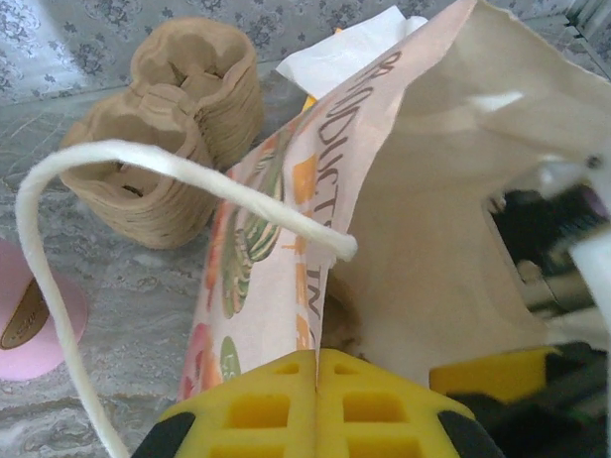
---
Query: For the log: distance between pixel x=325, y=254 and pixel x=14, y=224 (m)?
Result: roughly 0.482 metres
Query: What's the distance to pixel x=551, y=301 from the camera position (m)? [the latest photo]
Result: roughly 0.100 metres
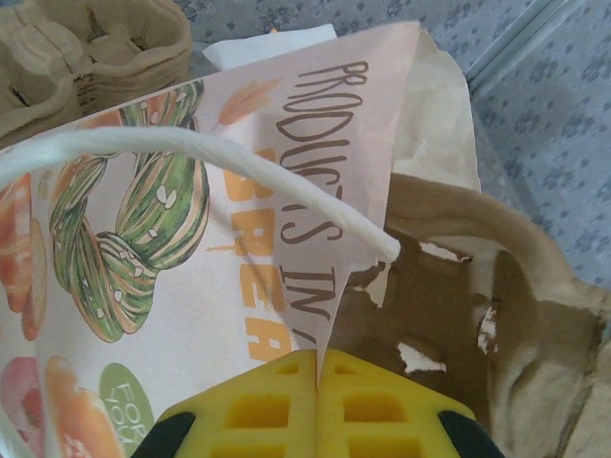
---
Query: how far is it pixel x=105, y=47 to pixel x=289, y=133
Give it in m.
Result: roughly 0.319 metres
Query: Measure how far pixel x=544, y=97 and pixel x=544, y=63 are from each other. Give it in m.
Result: roughly 0.056 metres
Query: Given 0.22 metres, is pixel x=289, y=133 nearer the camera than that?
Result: yes
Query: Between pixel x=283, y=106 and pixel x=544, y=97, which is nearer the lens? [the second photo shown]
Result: pixel x=283, y=106
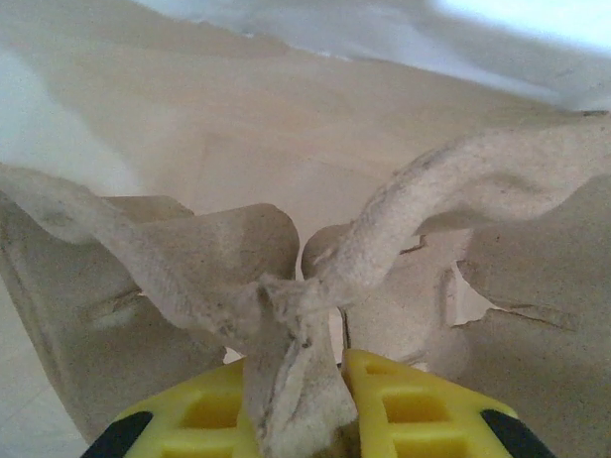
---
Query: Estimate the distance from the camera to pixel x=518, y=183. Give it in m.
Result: roughly 0.070 metres
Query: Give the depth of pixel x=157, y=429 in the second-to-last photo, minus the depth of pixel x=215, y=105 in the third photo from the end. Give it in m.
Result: -0.288 metres
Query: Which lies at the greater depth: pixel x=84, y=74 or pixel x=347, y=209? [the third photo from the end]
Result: pixel x=84, y=74
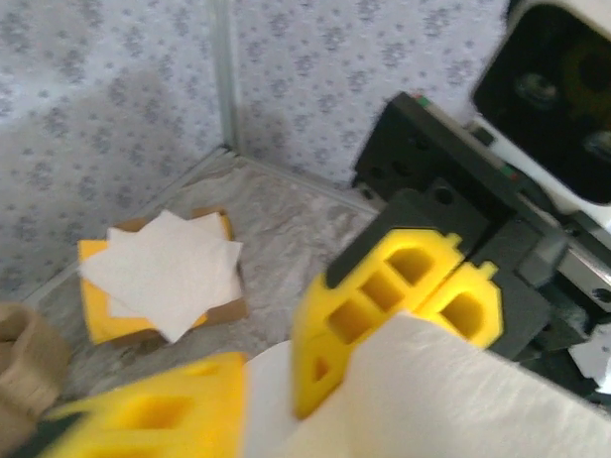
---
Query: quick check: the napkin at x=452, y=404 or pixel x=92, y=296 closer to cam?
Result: the napkin at x=452, y=404
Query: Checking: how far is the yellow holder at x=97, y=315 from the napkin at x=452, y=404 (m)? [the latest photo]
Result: roughly 0.576 metres
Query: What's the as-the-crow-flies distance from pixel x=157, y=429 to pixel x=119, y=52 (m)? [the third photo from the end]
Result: roughly 0.366 metres
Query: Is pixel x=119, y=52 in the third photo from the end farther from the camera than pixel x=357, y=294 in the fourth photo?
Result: yes
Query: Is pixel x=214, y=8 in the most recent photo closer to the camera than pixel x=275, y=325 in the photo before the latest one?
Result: no
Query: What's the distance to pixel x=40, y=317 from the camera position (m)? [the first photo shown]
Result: roughly 0.319 metres
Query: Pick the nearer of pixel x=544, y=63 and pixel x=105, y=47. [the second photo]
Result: pixel x=105, y=47
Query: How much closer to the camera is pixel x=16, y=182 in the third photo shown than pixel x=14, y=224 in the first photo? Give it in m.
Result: 0.362 metres
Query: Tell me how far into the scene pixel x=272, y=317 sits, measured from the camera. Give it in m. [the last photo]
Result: roughly 0.633 metres
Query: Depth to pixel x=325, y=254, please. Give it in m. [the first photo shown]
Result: roughly 0.088 metres
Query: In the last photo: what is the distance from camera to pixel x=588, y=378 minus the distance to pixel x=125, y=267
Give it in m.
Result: roughly -0.200 metres
